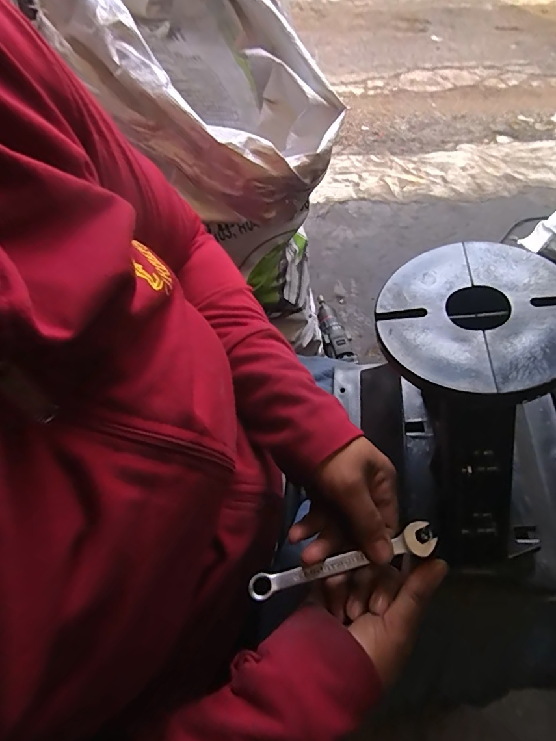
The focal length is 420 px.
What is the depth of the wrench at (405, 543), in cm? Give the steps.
Edge pixels: (248, 585), (435, 536)
Physical size parallel to the image plane ≈ 13.8 cm
Apparent size = √((435 - 248)² + (585 - 536)²) = 193 px
Distance from the camera = focal length · physical size / apparent size = 420 · 13.8 / 193 = 30.0 cm
